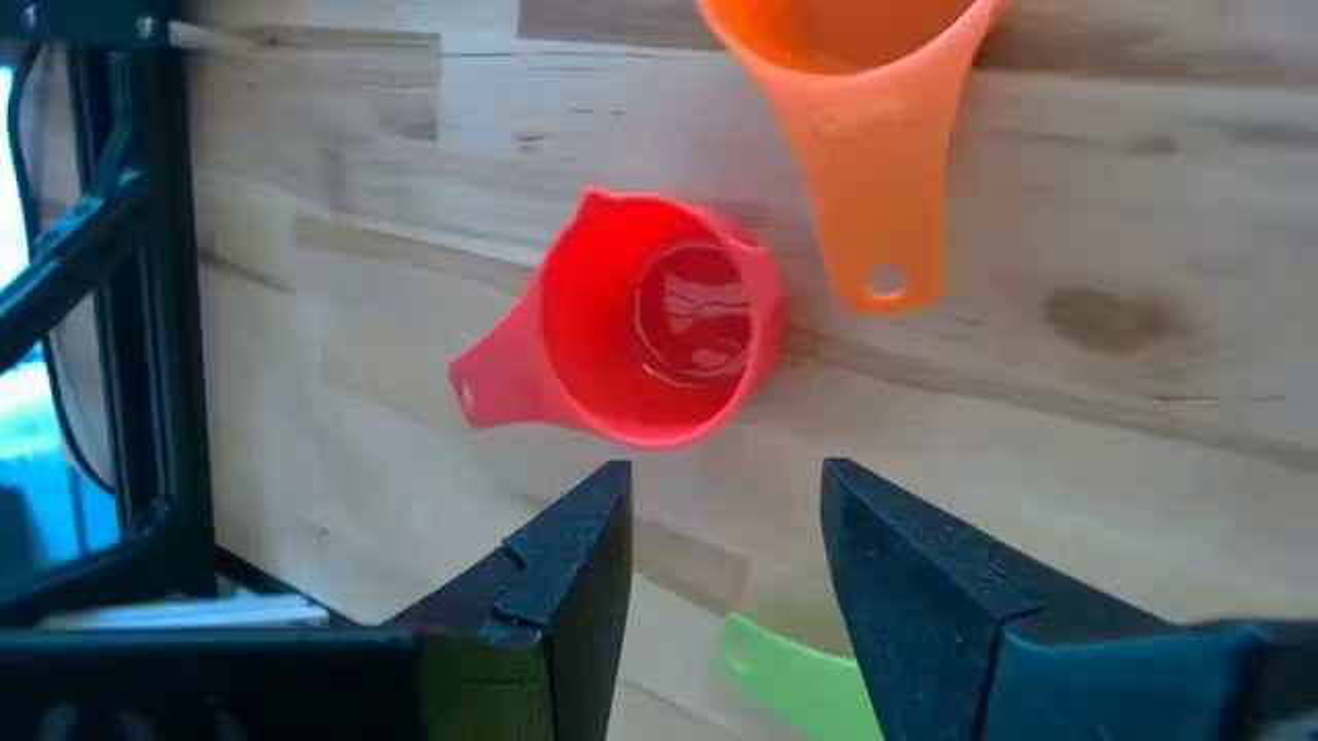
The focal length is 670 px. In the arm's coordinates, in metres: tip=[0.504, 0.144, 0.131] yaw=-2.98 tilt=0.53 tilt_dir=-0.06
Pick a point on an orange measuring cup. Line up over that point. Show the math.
Orange measuring cup: pixel (855, 93)
Where the gripper would land: (903, 343)
Gap right in the image ≈ -0.006 m
Gap up in the image ≈ 0.071 m
Image right, in the arm's axes = (cos(yaw), sin(yaw)) = (cos(-2.98), sin(-2.98)) = (-0.987, -0.161)
Image up, in the arm's axes = (-sin(yaw), cos(yaw)) = (0.161, -0.987)
Move = gap right × image right + gap up × image up = -0.006 × (-0.987, -0.161) + 0.071 × (0.161, -0.987) = (0.017, -0.069) m
Goal = tip + move = (0.504, 0.144) + (0.017, -0.069) = (0.521, 0.075) m
Length of the move = √(0.017² + (-0.069)²) = 0.071 m
Lined up to begin with (within 0.02 m)? 0.071 ≥ 0.02, so no
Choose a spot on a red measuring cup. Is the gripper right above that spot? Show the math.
Red measuring cup: pixel (657, 320)
Where the gripper would land: (903, 343)
Gap right in the image ≈ -0.089 m
Gap up in the image ≈ 0.002 m
Image right, in the arm's axes = (cos(yaw), sin(yaw)) = (cos(-2.98), sin(-2.98)) = (-0.987, -0.161)
Image up, in the arm's axes = (-sin(yaw), cos(yaw)) = (0.161, -0.987)
Move = gap right × image right + gap up × image up = -0.089 × (-0.987, -0.161) + 0.002 × (0.161, -0.987) = (0.088, 0.012) m
Goal = tip + move = (0.504, 0.144) + (0.088, 0.012) = (0.592, 0.156) m
Length of the move = √(0.088² + 0.012²) = 0.089 m
Lined up (within 0.02 m)? 0.089 ≥ 0.02, so no
